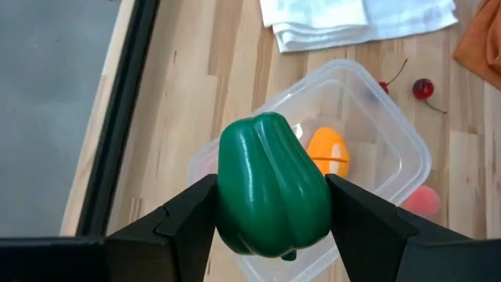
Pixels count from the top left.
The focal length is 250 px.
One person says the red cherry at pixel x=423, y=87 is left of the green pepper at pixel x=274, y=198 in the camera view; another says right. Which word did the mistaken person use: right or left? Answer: left
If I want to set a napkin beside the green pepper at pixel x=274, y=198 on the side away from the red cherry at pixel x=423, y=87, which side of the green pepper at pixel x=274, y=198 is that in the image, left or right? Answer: left
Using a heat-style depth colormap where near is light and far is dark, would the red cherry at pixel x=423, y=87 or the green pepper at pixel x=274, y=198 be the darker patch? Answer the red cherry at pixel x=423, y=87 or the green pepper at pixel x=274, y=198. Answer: the red cherry
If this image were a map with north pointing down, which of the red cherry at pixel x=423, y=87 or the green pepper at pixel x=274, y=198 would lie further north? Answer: the green pepper
